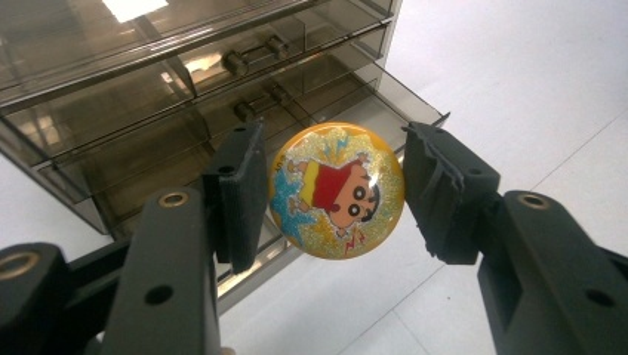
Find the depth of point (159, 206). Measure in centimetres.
7.3

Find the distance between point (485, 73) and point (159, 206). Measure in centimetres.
32.3

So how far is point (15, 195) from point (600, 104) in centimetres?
46.9

